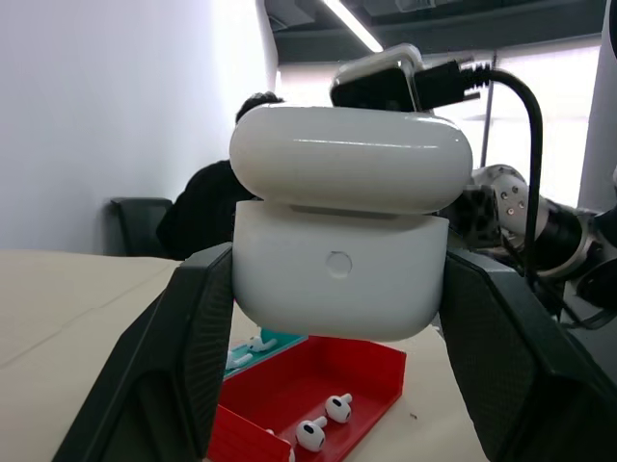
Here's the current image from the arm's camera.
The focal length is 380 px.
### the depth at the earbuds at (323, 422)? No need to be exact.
approx. 0.26m

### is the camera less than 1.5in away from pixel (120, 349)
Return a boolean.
false

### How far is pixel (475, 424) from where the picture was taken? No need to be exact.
approx. 0.08m

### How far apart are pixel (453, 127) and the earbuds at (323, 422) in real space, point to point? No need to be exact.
approx. 0.24m

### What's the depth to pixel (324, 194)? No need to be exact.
approx. 0.08m

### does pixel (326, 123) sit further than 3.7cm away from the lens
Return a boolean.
true

